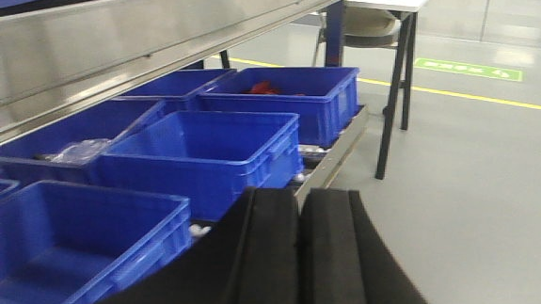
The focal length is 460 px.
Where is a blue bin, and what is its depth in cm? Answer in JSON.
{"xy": [149, 162], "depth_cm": 112.4}
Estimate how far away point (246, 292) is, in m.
0.080
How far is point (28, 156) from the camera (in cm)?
138.1
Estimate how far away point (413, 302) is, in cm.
8.0
